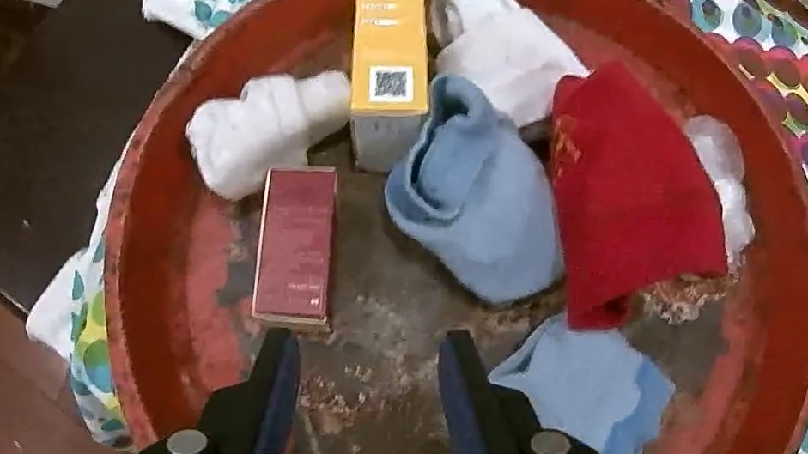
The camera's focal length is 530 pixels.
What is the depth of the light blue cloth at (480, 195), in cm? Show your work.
Real span ≈ 5.4 cm
Edges: (432, 250), (526, 145)
Span in the image = sqrt((526 - 432)^2 + (250 - 145)^2) = 141 px
Depth = focal length * real span / span in the image = 530 * 5.4 / 141 = 20.3 cm
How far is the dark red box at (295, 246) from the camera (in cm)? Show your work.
Real span ≈ 2.8 cm
Edges: (258, 244), (331, 248)
Span in the image = sqrt((331 - 258)^2 + (248 - 244)^2) = 73 px
Depth = focal length * real span / span in the image = 530 * 2.8 / 73 = 20.3 cm
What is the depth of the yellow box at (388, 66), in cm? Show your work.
Real span ≈ 3.0 cm
Edges: (352, 66), (427, 66)
Span in the image = 427 - 352 = 75 px
Depth = focal length * real span / span in the image = 530 * 3.0 / 75 = 21.2 cm
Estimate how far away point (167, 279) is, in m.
0.217
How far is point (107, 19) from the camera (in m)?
0.487
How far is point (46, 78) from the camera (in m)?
0.459
